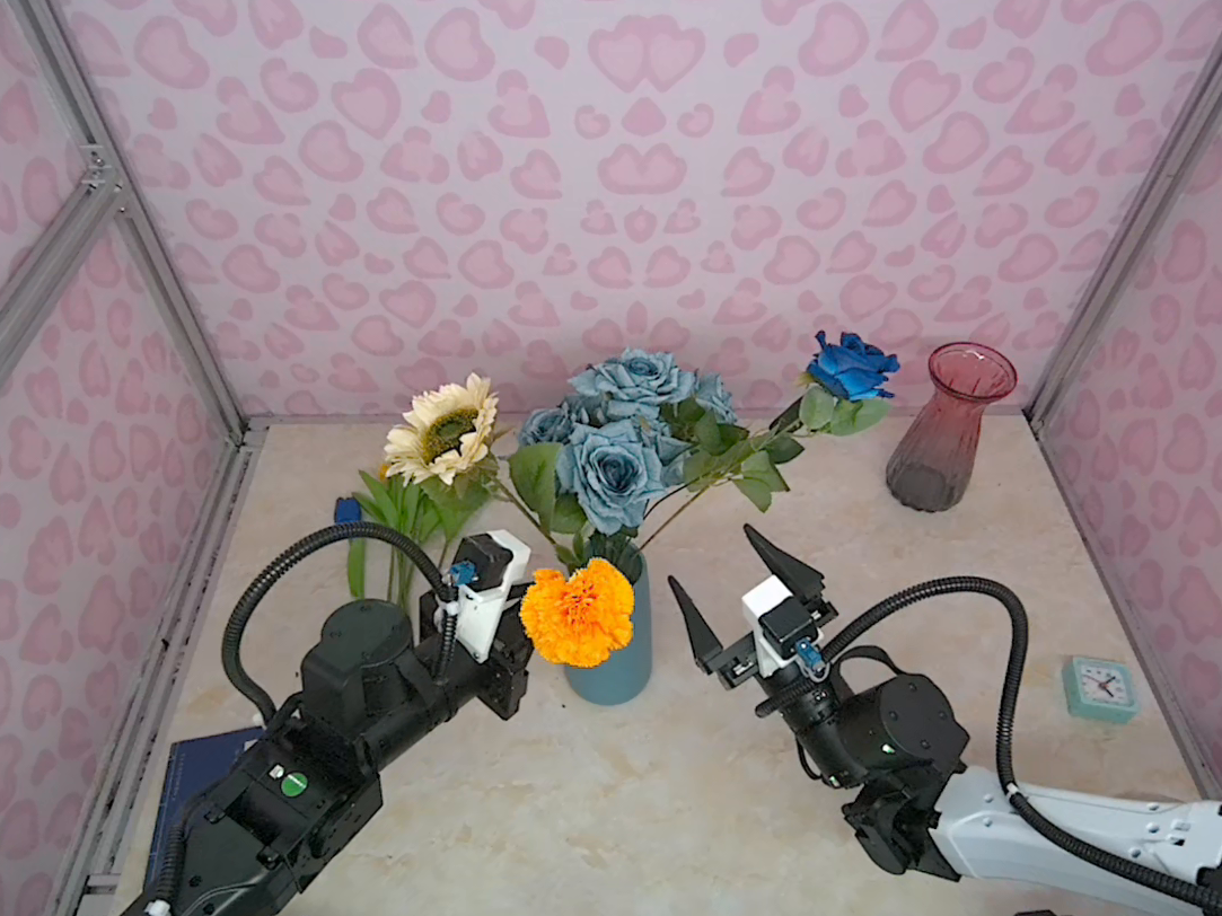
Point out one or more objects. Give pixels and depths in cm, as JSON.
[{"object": "red glass vase", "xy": [931, 467], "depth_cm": 107.0}, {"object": "small teal clock", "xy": [1102, 689], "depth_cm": 93.3}]
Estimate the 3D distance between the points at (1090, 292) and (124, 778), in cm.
131.0
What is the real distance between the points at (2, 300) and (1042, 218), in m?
1.139
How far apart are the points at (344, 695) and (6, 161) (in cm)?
66.9
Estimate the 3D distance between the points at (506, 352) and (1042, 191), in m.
0.695
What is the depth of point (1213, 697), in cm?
95.4
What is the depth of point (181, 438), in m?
1.130
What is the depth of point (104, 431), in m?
0.961
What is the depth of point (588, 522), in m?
0.695
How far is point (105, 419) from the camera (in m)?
0.971
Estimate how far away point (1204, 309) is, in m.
0.957
